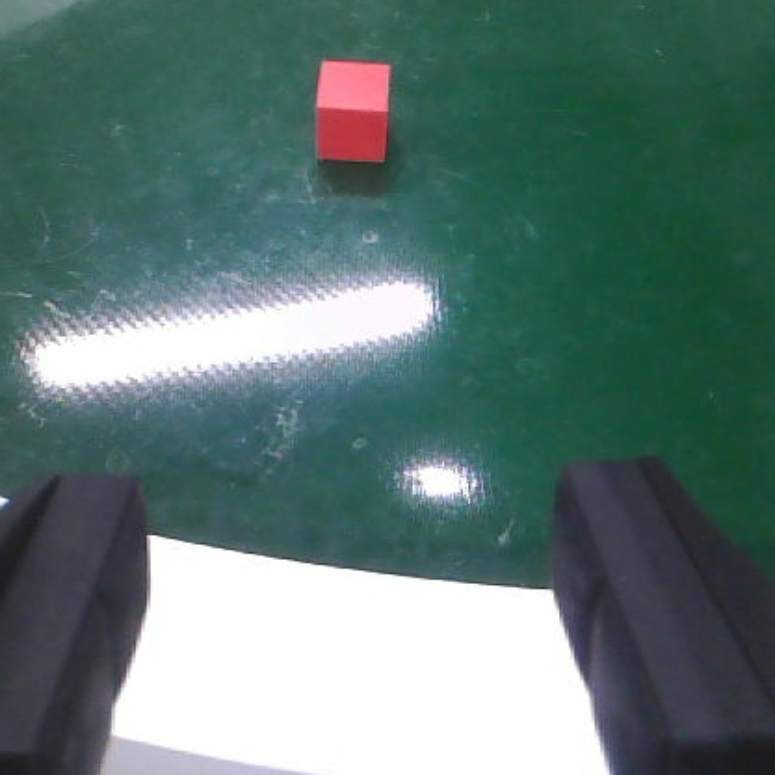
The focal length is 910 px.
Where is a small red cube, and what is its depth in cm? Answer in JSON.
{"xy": [355, 88], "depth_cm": 44.3}
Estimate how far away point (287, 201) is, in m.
0.442
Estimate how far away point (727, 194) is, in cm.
44.7
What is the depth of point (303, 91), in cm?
49.1
